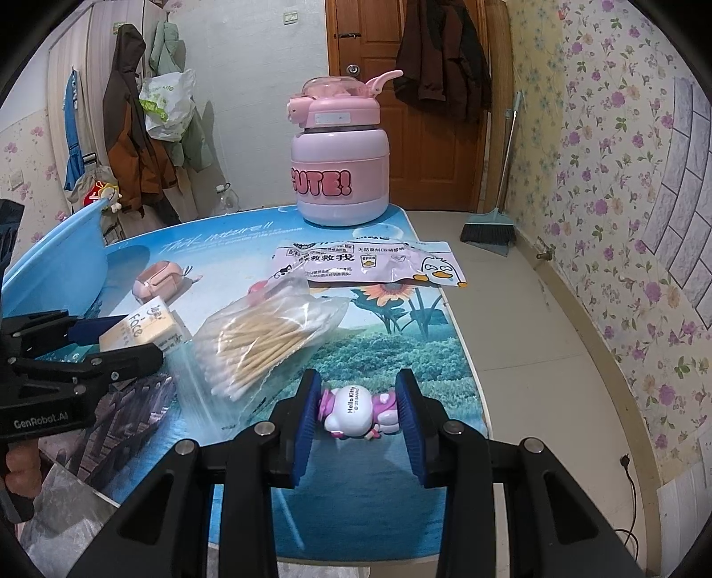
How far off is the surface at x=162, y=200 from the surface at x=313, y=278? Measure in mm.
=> 1456
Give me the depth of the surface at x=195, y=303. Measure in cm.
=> 19.0
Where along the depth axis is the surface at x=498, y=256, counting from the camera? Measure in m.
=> 1.230
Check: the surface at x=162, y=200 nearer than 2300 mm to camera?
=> yes
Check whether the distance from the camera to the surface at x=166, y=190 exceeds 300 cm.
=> no
